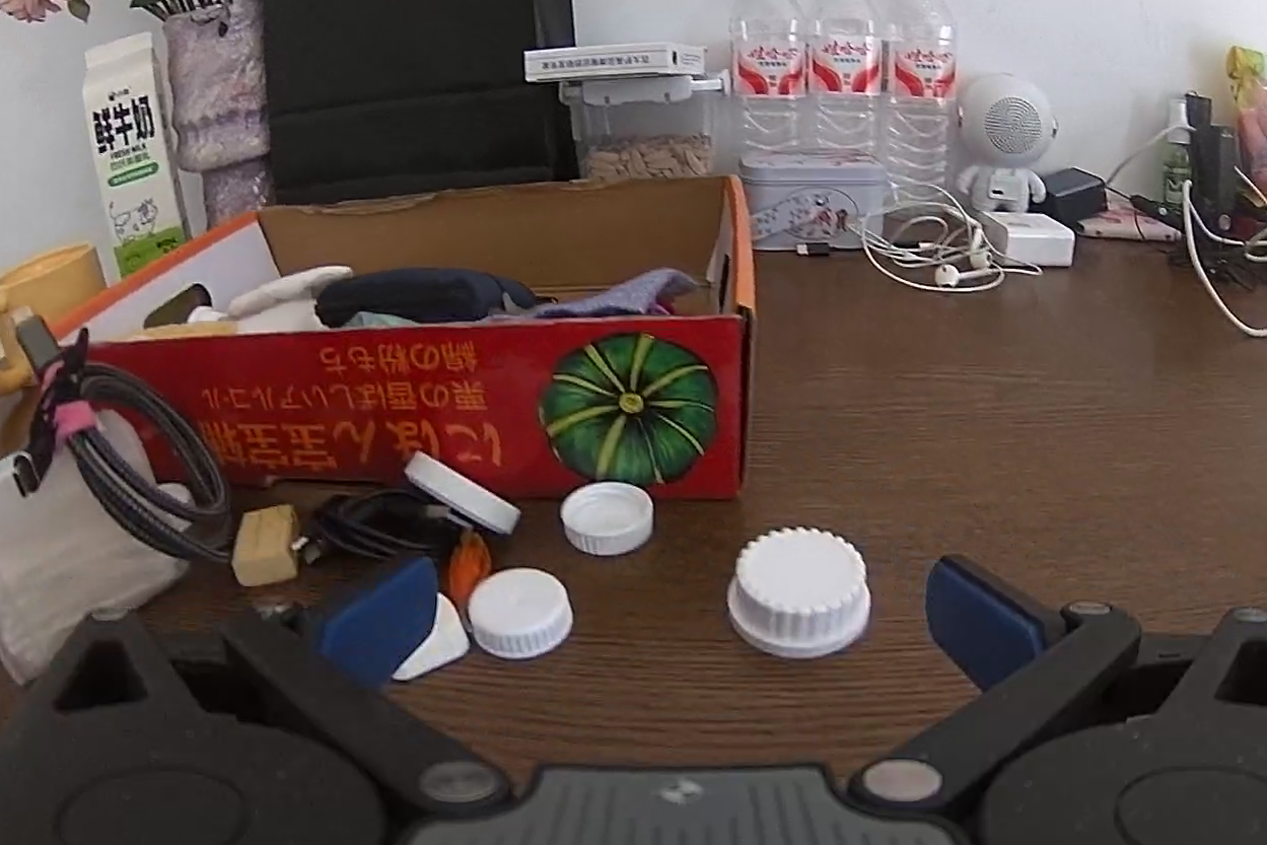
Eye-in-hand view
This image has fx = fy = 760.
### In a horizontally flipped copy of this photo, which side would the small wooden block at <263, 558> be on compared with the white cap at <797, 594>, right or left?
right

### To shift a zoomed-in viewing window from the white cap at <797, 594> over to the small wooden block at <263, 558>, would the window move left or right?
left

